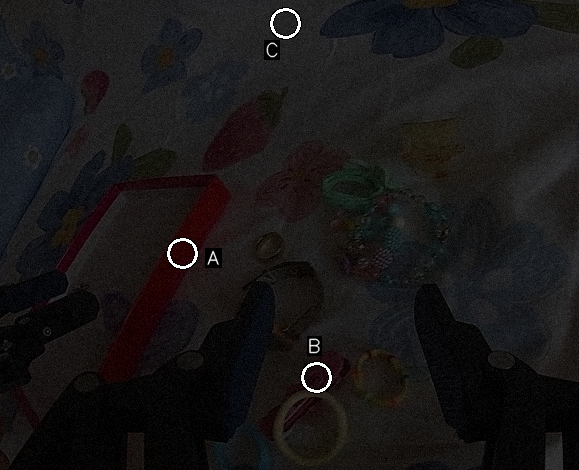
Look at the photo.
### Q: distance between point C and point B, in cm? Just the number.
45.9

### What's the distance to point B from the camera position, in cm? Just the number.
17.6

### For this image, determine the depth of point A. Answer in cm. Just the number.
29.3

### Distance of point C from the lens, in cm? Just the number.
45.0

